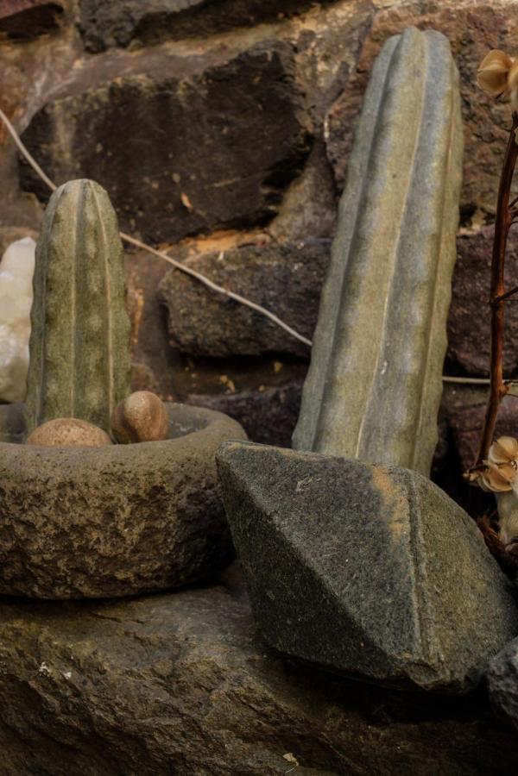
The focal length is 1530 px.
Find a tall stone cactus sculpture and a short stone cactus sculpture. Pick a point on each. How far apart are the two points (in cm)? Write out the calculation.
Tall stone cactus sculpture: pixel (390, 265), depth: about 122.2 cm
Short stone cactus sculpture: pixel (79, 311), depth: about 122.2 cm
Offset across the image: about 25.1 cm
Depth offset = 122.2 - 122.2 = 0.0 cm
Distance = sqrt(offset across the image^2 + depth offset^2) = sqrt(25.1^2 + 0.0^2) = 25.1 cm
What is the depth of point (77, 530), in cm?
106.7
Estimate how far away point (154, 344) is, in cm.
143.0
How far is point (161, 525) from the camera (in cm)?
109.2
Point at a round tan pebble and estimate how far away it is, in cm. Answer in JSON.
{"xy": [68, 434], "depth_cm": 114.6}
